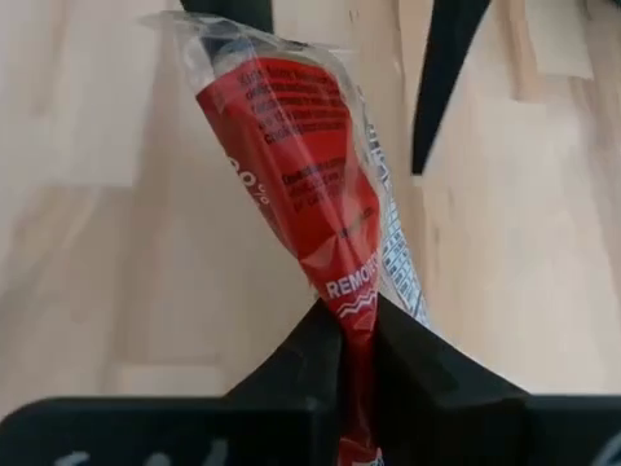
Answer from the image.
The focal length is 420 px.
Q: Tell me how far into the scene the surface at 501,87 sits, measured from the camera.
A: Approximately 25.4 cm.
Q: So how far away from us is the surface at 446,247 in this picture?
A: It's roughly 21.1 cm from the lens.
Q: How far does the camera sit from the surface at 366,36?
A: Estimated at 25.1 cm.
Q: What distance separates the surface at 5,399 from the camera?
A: Maybe 16.0 cm.
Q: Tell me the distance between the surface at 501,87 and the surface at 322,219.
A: Looks like 22.1 cm.
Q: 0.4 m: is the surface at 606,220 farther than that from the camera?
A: Nope.
